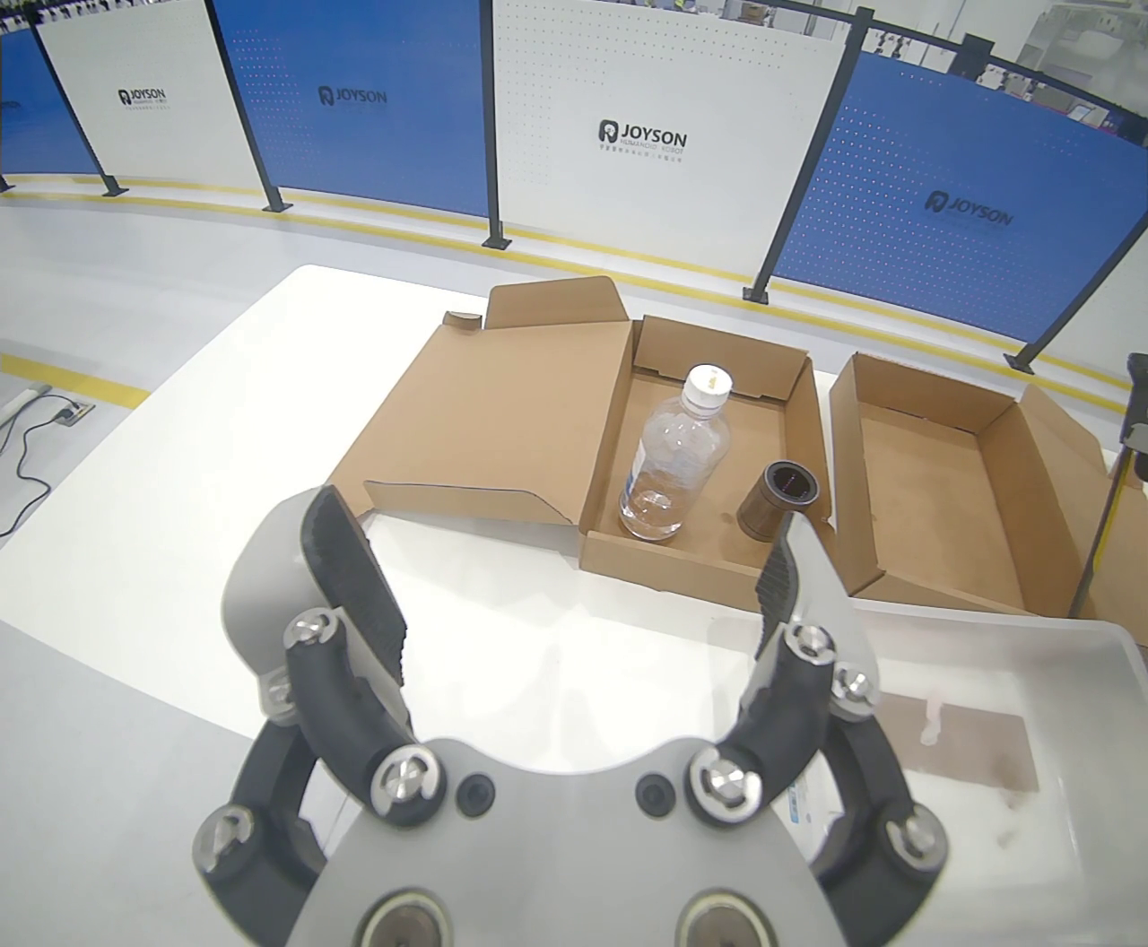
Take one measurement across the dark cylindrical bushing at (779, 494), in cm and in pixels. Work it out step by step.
Actual size: about 8.2 cm
Opposite edges: (743, 531), (805, 469)
Size in pixels = sqrt((805 - 743)^2 + (531 - 469)^2) = 88 px
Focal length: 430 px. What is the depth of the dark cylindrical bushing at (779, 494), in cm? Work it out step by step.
Distance = focal length * actual size / size in pixels = 430 * 8.2 / 88 = 40.1 cm
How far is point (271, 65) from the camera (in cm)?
195.4
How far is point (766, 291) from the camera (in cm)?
222.2
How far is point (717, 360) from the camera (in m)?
0.528
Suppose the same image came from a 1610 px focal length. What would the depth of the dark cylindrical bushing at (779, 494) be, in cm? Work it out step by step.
Distance = focal length * actual size / size in pixels = 1610 * 8.2 / 88 = 150.0 cm
